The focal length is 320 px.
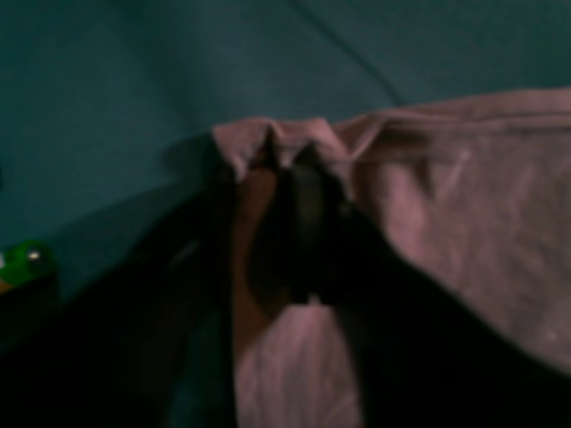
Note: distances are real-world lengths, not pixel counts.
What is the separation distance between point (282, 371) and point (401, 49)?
122mm

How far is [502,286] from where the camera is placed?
122 millimetres

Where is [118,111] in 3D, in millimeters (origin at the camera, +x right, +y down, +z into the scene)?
(-59, -36, 112)

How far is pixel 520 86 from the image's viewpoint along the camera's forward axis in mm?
116

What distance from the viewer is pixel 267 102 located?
4.47 inches

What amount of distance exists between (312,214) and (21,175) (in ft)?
0.351

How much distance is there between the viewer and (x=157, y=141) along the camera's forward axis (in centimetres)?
11.3

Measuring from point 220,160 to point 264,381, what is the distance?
0.268 ft

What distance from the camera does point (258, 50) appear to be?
11.2 centimetres

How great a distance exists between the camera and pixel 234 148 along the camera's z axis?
107mm

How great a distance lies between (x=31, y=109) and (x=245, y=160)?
80mm

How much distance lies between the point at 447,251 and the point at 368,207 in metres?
0.034

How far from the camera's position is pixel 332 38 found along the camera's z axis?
11.2 centimetres

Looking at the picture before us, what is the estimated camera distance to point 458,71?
0.377 ft

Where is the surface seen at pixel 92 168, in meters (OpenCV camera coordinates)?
(-0.069, -0.016, 0.113)

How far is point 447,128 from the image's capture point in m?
0.114

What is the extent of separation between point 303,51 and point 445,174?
66mm

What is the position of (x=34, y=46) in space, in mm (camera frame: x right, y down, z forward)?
(-88, -59, 109)
